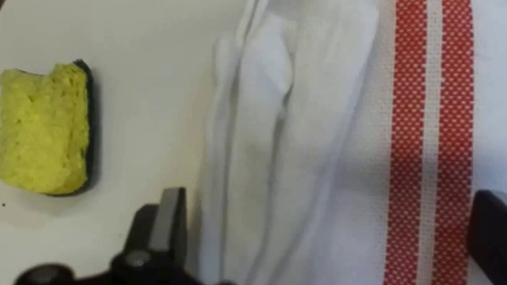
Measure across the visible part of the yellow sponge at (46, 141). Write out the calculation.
True span ≈ 6.6 cm
Opposite edges: (45, 194), (49, 71)
Span in pixels = √((49 − 45)² + (194 − 71)²) = 123 px
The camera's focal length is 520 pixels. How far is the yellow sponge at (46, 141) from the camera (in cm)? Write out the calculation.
Distance from the camera = focal length × true span / span in pixels = 520 × 6.6 / 123 = 27.9 cm
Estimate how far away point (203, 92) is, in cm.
25.7
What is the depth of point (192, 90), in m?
0.26
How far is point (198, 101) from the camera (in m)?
0.26
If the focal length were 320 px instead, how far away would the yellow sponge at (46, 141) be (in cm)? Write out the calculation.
Distance from the camera = focal length × true span / span in pixels = 320 × 6.6 / 123 = 17.2 cm
